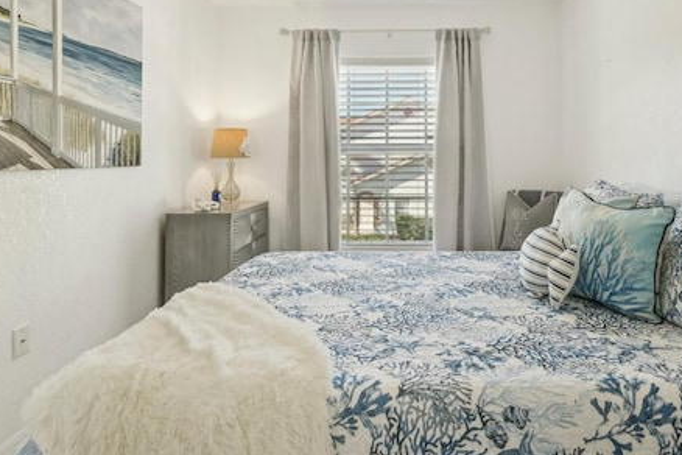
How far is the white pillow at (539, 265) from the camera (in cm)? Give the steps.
Opposite edges: (551, 227), (526, 290)
True size ~ 26.0 cm
Size in pixels = sqrt((551 - 526)**2 + (290 - 227)**2) = 68 px
Focal length ~ 480 px
Depth = focal length * true size / size in pixels = 480 * 26.0 / 68 = 183.5 cm
